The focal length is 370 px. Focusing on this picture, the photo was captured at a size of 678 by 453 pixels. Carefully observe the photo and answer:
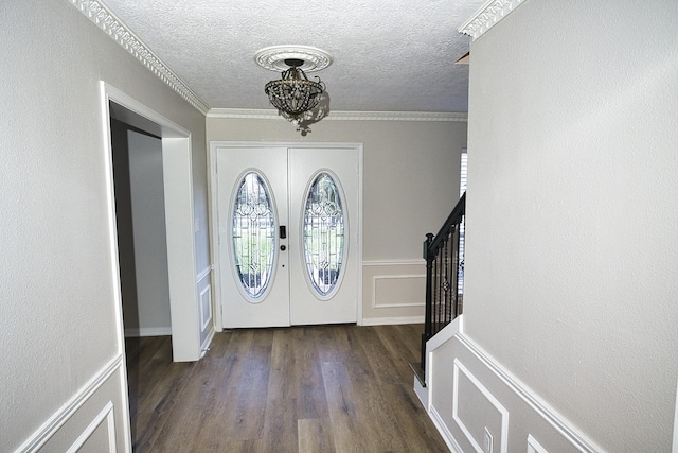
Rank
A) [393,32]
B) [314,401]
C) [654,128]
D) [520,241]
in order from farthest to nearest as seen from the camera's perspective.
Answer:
[314,401]
[393,32]
[520,241]
[654,128]

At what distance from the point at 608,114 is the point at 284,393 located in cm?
277

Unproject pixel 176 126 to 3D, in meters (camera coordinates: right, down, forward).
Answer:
(-1.24, -0.76, 2.85)

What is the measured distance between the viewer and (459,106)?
12.5 ft

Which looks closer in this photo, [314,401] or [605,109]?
[605,109]

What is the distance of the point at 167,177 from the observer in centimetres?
322

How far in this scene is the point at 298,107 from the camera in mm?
2355

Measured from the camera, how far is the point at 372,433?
248 centimetres

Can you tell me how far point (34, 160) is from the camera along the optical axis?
1288mm

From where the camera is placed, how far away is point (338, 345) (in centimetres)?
385

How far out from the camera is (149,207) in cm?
398

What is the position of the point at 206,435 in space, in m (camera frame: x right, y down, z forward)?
(-0.88, 1.38, 2.46)

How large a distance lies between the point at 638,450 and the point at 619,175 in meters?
0.78

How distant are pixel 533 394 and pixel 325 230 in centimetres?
294

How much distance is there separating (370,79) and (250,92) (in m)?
1.06

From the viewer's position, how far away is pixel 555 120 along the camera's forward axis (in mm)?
1327

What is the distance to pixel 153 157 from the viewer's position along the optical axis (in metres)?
3.92

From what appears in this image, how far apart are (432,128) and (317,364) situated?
9.16 ft

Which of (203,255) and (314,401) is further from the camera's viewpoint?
(203,255)

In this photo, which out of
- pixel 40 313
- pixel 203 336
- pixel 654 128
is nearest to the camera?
pixel 654 128

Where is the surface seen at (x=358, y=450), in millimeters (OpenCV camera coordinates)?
(122, 1393, 2322)

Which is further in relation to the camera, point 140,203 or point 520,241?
point 140,203

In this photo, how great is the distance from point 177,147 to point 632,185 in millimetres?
3140
